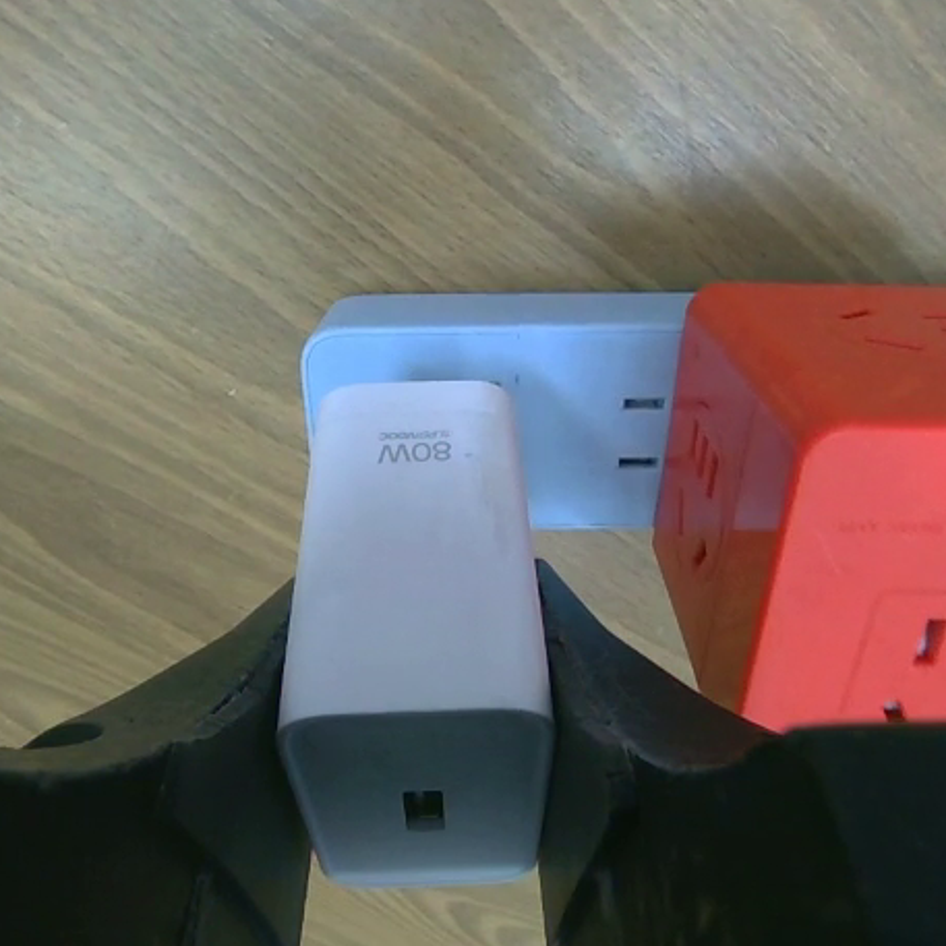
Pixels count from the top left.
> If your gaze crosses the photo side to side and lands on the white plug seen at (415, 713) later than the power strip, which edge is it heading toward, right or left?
Left.
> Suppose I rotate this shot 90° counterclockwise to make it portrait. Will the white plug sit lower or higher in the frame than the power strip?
Lower.
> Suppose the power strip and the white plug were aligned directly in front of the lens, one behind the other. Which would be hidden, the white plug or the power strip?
The power strip.
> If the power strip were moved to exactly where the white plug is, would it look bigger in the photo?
Yes.
